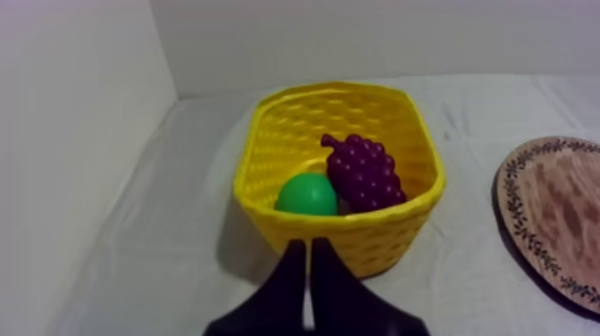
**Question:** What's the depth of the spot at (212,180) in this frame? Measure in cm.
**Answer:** About 49.3 cm.

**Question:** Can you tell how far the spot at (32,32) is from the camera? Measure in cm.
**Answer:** 30.8 cm.

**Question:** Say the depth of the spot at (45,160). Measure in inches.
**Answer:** Approximately 13.6 in.

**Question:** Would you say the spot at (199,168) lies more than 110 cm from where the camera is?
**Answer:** No

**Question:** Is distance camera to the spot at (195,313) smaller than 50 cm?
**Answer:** Yes

